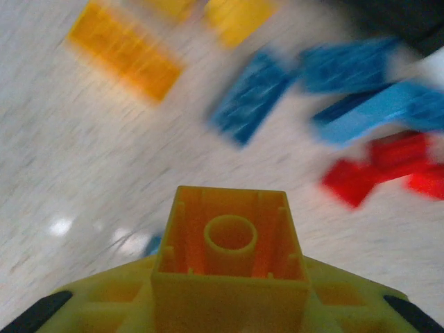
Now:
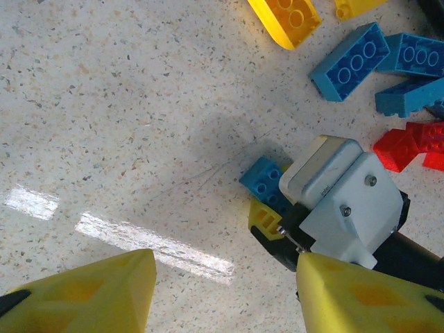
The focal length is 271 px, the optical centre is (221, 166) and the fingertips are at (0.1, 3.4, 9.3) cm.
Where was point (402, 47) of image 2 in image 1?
[318, 63]
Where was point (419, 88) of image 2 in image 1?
[353, 110]
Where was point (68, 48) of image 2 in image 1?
out of view
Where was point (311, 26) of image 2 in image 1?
[174, 74]
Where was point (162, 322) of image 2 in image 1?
out of view
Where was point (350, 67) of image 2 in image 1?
[246, 105]
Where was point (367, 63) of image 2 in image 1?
[267, 96]
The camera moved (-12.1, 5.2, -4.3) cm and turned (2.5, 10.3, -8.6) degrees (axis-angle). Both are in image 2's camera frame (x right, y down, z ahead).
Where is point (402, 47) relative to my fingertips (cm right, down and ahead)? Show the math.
In image 1: (318, 63)
Lens distortion: small
Without the rotation = (318, 63) rotated by (-2.5, -10.3, 8.6) degrees = (277, 92)
Parallax in x = 277 - 402 = -125 px
Pixels from centre = 277 - 221 = 56 px
Depth = (focal length * move right - pixels from centre * move ahead) / parallax = (271 * (-12.1) - 56 * (-4.3)) / (-125) = (-3279.1 - (-240.8)) / (-125) = -3038.3 / (-125) = 24.3 cm
Right of the camera ≈ 16.4 cm
Down from the camera ≈ -10.8 cm
From the fingertips = (right, down, depth) - fingertips = (16.4, -10.8, 24.3) - (0.1, 3.4, 9.3) = (16.3, -14.2, 15.0) cm
Between the fingers? no
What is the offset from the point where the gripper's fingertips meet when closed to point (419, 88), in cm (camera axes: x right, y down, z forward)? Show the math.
In image 1: (353, 110)
Lens distortion: small
Without the rotation = (353, 110) rotated by (-2.5, -10.3, 8.6) degrees = (302, 141)
Parallax in x = 302 - 419 = -117 px
Pixels from centre = 302 - 221 = 81 px
Depth = (focal length * move right - pixels from centre * move ahead) / parallax = (271 * (-12.1) - 81 * (-4.3)) / (-117) = (-3279.1 - (-348.3)) / (-117) = -2930.8 / (-117) = 25.0 cm
Right of the camera ≈ 18.5 cm
Down from the camera ≈ -7.3 cm
From the fingertips = (right, down, depth) - fingertips = (18.5, -7.3, 25.0) - (0.1, 3.4, 9.3) = (18.4, -10.7, 15.7) cm
Between the fingers? no
